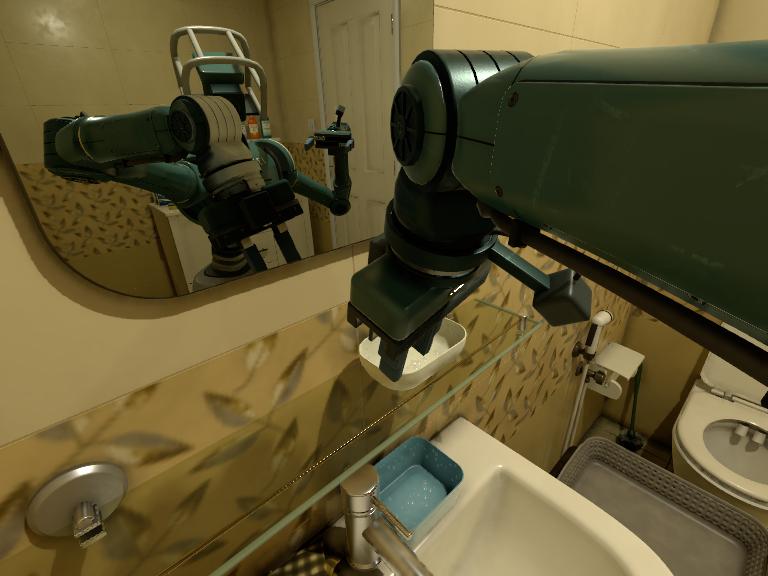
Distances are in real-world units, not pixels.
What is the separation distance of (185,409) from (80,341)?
10.7 cm

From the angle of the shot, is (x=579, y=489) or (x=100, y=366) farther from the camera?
(x=579, y=489)

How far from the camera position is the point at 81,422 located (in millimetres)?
282

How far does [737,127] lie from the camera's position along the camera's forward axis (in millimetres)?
64

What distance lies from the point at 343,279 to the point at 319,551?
1.200ft

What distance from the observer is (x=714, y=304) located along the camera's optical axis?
0.243ft

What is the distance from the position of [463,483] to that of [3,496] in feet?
1.78

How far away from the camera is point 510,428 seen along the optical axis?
960 mm

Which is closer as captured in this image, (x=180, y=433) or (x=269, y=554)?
(x=180, y=433)

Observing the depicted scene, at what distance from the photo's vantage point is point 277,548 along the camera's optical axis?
47.8 centimetres

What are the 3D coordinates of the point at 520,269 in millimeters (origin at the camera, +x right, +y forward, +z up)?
(79, 213, 11)

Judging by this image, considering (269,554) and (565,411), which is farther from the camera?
(565,411)

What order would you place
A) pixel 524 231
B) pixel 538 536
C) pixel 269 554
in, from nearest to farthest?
pixel 524 231, pixel 269 554, pixel 538 536

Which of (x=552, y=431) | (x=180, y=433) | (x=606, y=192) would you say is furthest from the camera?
(x=552, y=431)

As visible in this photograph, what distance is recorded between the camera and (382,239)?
10.40 inches

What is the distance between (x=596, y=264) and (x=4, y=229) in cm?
31.5

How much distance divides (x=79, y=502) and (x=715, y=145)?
416 millimetres

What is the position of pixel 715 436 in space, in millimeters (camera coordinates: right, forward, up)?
(1154, 1281, -517)

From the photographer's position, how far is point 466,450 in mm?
648

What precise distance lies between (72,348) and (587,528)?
2.133 ft

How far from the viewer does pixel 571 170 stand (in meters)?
0.10

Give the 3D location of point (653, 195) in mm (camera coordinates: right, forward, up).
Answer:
(58, 80, 20)

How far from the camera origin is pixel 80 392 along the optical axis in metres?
0.28
